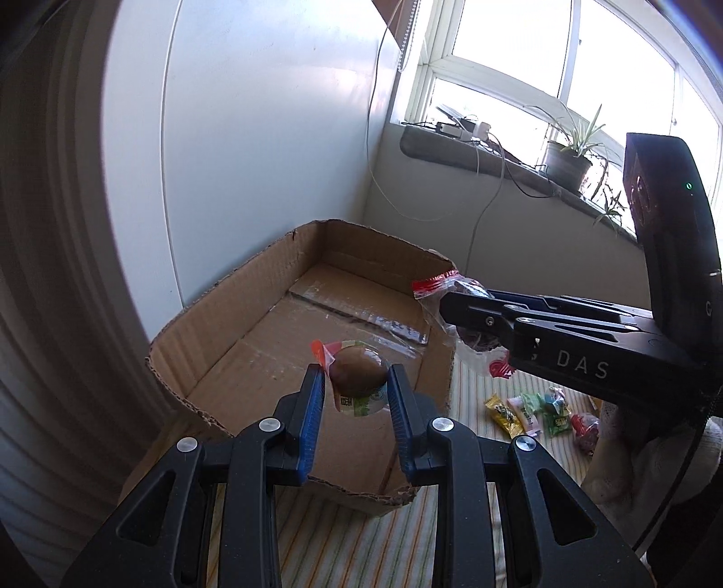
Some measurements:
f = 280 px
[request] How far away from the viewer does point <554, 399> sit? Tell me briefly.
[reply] About 214 millimetres from the camera.
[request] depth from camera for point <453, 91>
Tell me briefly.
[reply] Somewhere near 1011 millimetres.
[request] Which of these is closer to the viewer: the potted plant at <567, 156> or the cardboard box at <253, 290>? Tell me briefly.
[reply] The cardboard box, it seems.
